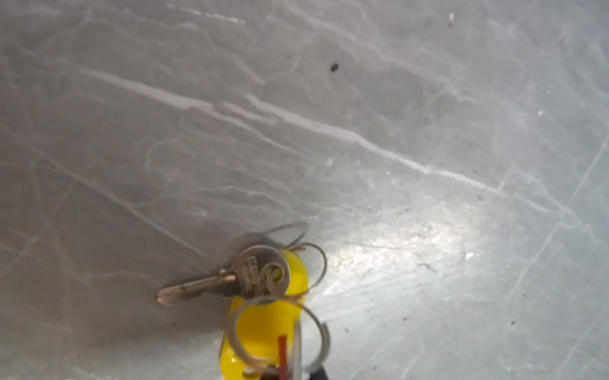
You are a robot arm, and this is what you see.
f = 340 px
Let me know whether the point at [228, 206] is farther from the camera than 170 mm. Return a boolean. False
depth of the point at [577, 240] 122 mm.
Which is more close to camera, the point at [450, 161] or the point at [577, 273]? The point at [450, 161].
Does the point at [473, 163] sit beyond the 210 mm mark from the camera? Return a boolean. False
